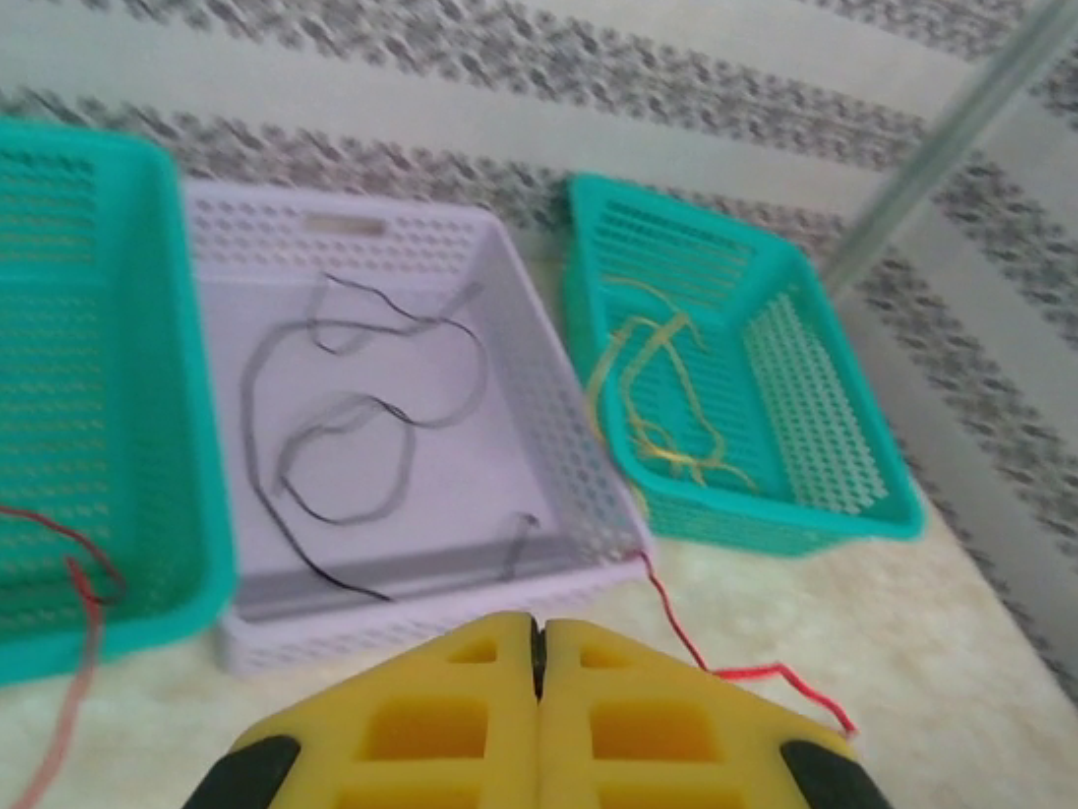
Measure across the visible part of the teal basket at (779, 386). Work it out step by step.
Actual size: about 35.8 cm
Edges: (633, 187), (802, 553)
Apparent size = sqrt((802 - 633)^2 + (553 - 187)^2) = 403 px
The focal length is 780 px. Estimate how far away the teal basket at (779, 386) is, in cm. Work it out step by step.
Depth = focal length * actual size / apparent size = 780 * 35.8 / 403 = 69.3 cm
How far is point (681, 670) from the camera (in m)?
0.077
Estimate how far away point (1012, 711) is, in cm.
62.1
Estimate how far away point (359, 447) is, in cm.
54.1
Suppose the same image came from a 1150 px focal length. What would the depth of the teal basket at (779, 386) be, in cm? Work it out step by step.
Depth = focal length * actual size / apparent size = 1150 * 35.8 / 403 = 102.2 cm
